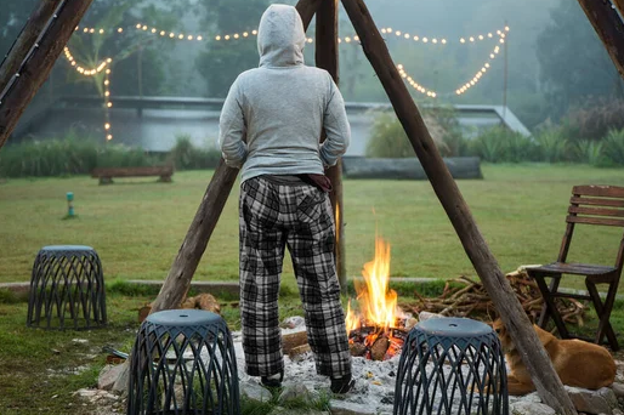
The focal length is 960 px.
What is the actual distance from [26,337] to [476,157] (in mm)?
10106

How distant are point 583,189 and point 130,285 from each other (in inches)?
154

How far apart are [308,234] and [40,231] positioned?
8.73m

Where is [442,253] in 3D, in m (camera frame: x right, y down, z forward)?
(1.56, 0.54, 11.47)

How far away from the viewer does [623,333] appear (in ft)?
21.6

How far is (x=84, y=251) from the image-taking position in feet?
22.1

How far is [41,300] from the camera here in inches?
267

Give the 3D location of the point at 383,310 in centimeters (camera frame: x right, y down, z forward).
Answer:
(42, 61, 573)

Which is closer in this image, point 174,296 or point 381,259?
point 174,296

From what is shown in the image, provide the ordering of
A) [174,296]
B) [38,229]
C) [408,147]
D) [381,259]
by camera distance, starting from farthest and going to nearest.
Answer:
[408,147] > [38,229] > [381,259] > [174,296]

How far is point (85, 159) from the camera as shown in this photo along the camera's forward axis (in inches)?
608

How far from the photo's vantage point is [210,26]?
55.9 ft

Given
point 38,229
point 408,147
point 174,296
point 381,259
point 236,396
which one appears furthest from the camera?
point 408,147

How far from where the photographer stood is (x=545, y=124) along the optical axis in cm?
1596

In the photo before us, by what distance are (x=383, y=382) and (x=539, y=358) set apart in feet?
2.62

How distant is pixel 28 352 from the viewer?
597cm

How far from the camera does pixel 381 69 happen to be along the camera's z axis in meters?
5.16

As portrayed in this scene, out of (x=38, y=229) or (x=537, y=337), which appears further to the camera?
(x=38, y=229)

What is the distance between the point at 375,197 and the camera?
14.8 meters

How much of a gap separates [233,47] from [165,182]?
302 cm

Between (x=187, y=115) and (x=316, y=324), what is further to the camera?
(x=187, y=115)

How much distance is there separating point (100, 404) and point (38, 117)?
1202 cm

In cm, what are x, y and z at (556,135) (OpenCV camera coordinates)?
(398, -117, 1563)
